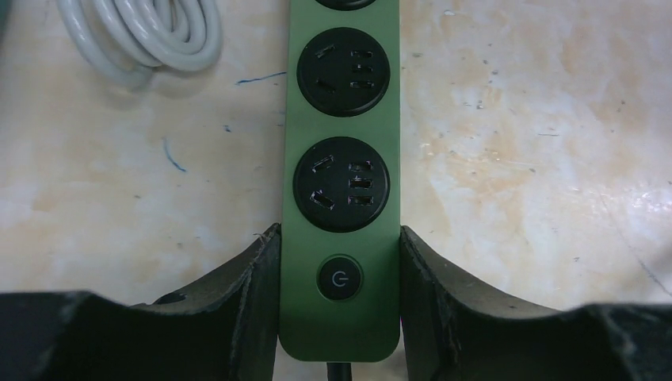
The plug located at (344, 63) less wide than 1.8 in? Yes
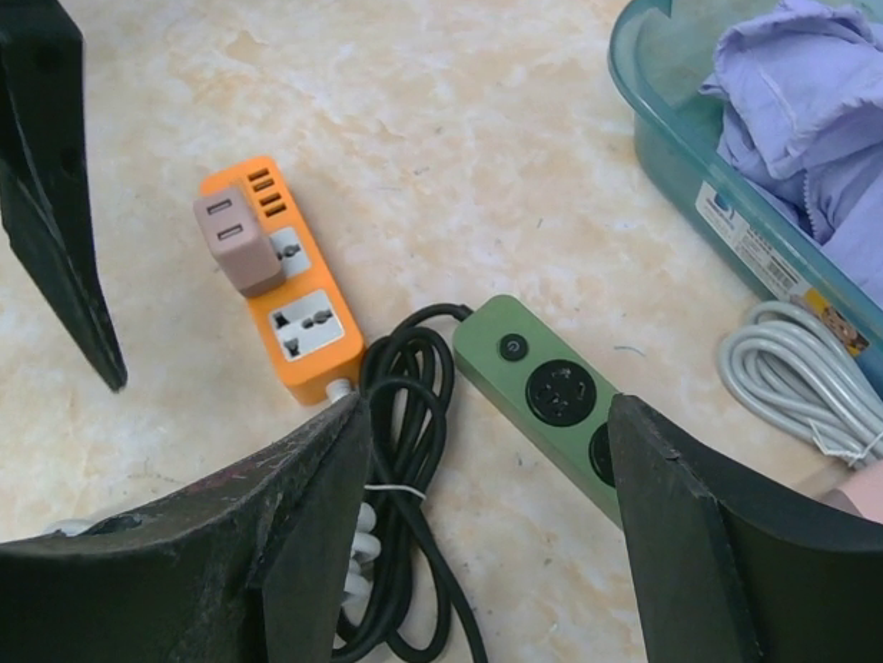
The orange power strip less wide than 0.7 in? No
